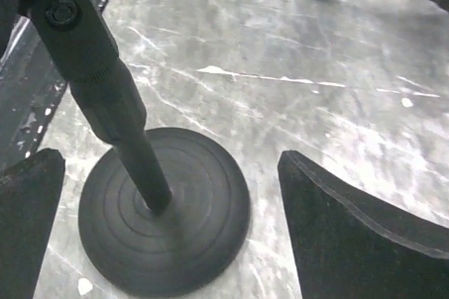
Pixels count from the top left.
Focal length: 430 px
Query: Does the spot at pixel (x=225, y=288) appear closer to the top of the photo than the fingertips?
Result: no
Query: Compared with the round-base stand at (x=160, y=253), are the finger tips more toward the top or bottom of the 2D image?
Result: top
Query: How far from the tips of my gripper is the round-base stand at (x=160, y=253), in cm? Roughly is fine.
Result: 13
